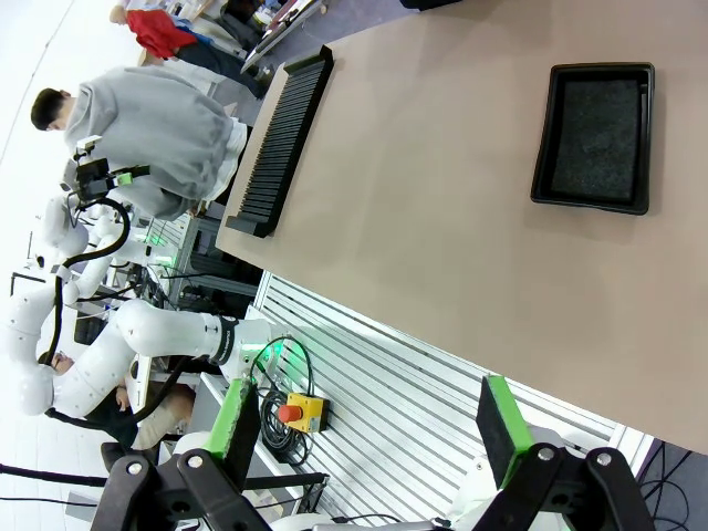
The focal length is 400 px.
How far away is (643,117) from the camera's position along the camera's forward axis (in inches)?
13.02

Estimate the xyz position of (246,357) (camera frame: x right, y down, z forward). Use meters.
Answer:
(-0.282, 0.216, 0.990)

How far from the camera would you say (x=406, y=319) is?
1.822 feet

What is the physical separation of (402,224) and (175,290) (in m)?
1.665

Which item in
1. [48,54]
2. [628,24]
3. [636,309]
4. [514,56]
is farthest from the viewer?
[48,54]

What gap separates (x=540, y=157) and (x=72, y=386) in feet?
3.264

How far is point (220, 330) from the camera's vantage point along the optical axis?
3.153 ft

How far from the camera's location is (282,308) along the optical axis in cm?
106.4

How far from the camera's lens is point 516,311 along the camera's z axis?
436mm

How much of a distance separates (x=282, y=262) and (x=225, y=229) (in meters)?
0.351

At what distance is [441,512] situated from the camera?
1.934ft

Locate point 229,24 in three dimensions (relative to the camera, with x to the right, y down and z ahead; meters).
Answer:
(-1.242, -2.464, 3.271)

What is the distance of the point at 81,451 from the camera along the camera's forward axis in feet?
8.651

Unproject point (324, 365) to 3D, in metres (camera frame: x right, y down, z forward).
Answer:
(-0.069, 0.208, 0.887)

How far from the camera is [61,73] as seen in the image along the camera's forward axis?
3.126 metres

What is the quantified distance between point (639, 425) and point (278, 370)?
85.7 cm

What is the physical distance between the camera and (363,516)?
704 mm

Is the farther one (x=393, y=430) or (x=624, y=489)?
(x=393, y=430)

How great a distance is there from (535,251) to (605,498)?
0.398 metres

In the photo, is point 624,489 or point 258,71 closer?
point 624,489

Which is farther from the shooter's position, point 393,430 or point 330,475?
point 330,475

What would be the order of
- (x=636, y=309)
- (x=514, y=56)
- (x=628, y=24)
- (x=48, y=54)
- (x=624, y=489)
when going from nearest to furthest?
(x=624, y=489) → (x=636, y=309) → (x=628, y=24) → (x=514, y=56) → (x=48, y=54)

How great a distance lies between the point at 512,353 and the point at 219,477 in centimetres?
40.4
